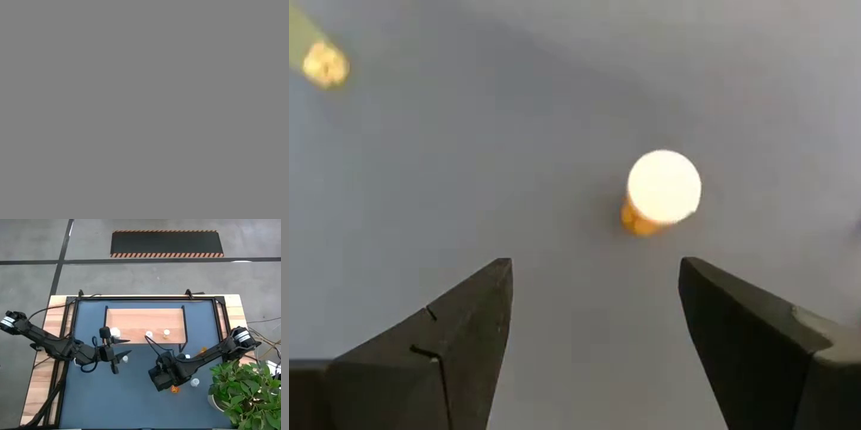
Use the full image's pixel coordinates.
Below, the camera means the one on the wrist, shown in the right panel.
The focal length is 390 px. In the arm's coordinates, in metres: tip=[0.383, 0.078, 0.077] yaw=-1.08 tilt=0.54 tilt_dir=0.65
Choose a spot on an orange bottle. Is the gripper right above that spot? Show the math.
Orange bottle: pixel (657, 194)
Where the gripper would land: (606, 277)
Gap right in the picture: about 0.019 m
Gap up in the picture: about 0.029 m
Picture right, in the arm's axes = (cos(yaw), sin(yaw)) = (cos(-1.08), sin(-1.08)) = (0.471, -0.882)
Picture up, in the arm's axes = (-sin(yaw), cos(yaw)) = (0.882, 0.471)
Move = gap right * picture right + gap up * picture up = 0.019 * (0.471, -0.882) + 0.029 * (0.882, 0.471) = (0.035, -0.003) m
New position = tip + move = (0.383, 0.078) + (0.035, -0.003) = (0.418, 0.075) m
Distance to move = sqrt(0.035^2 + (-0.003)^2) = 0.035 m
Lined up (within 0.02 m)? 0.035 >= 0.02, so no
